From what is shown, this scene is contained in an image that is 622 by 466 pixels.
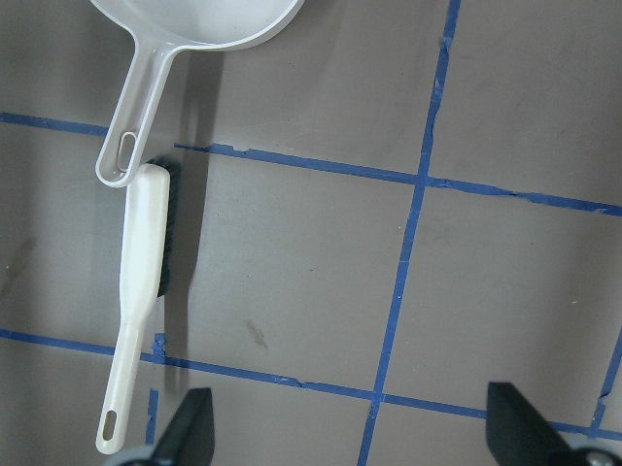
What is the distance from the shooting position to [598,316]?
1.526 ft

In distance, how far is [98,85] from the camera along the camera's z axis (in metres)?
0.45

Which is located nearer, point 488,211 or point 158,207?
point 158,207

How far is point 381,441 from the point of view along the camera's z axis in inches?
19.83

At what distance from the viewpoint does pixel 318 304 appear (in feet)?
1.57

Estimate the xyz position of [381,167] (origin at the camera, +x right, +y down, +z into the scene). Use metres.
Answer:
(0.068, -0.065, 0.449)

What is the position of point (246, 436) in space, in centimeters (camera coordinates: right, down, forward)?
(-7.5, 23.1, 51.2)

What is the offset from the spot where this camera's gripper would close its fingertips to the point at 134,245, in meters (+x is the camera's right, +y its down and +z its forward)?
(-0.176, -0.046, 0.256)

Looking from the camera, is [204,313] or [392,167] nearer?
[392,167]

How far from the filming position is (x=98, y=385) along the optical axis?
51.0 centimetres

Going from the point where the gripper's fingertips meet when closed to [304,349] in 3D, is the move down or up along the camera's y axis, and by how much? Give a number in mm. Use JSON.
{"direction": "down", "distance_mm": 69}

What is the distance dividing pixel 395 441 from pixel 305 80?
0.40 m

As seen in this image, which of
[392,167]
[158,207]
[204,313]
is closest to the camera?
[158,207]

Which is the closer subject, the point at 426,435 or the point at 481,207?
the point at 481,207

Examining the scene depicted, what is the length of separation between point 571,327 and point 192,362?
1.329 feet

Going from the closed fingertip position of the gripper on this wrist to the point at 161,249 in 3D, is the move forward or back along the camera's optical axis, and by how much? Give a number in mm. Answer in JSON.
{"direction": "forward", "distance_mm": 266}

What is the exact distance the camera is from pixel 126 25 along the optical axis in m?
0.38

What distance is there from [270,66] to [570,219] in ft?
1.09

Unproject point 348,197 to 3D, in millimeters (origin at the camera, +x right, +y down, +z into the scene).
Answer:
(36, -36, 456)

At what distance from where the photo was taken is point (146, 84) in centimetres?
37.9

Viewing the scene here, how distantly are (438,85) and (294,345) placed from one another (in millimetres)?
302

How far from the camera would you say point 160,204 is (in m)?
0.41

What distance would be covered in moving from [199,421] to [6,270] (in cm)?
47.2

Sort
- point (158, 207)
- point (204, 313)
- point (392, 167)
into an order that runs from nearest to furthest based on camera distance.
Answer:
point (158, 207)
point (392, 167)
point (204, 313)

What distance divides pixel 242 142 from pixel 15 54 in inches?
9.61

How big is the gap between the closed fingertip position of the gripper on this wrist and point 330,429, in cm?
38.1

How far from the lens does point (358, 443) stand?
1.660 ft
